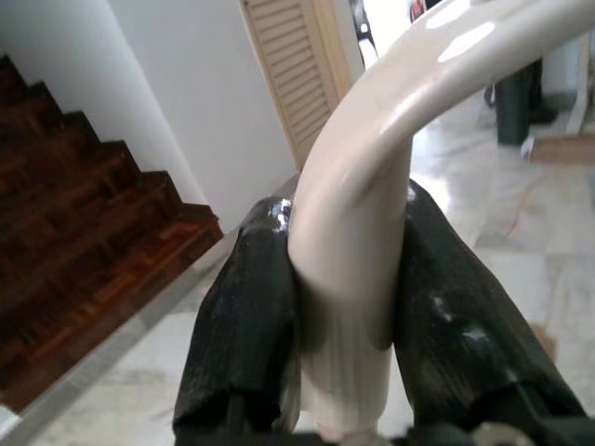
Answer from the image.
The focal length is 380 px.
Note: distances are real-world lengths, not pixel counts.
The distance separating point <13, 420> and point <336, 291> is roughly 1323 mm.
When point <29, 420> and point <481, 70> are compared by camera distance, the farther is point <29, 420>.
Along the camera's viewing axis, point <524, 43> is 79 mm out.
The estimated depth of point <336, 291> from the camera is 65 mm.
The camera is separated from point <500, 73> by 86 mm.
Comparing point <13, 420> and point <337, 369>, the more distant object is point <13, 420>.
